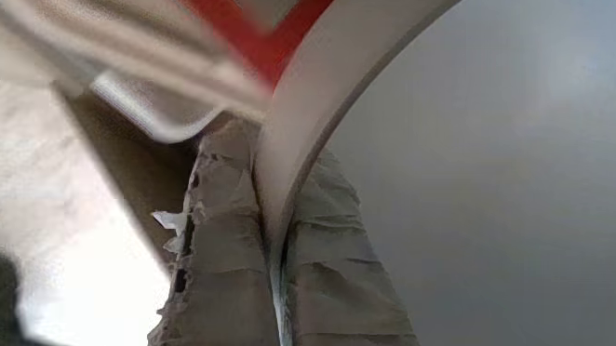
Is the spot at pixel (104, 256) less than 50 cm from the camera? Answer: No.
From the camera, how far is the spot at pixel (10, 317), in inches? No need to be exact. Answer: Depth: 24 in.
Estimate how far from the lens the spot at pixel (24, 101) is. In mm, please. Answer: I'd say 628 mm.
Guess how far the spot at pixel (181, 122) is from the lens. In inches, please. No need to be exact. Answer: It's 16 in away.
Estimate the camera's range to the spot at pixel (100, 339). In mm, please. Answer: Approximately 887 mm.
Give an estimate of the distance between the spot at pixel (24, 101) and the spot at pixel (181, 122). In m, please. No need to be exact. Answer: About 0.31 m, straight-line.
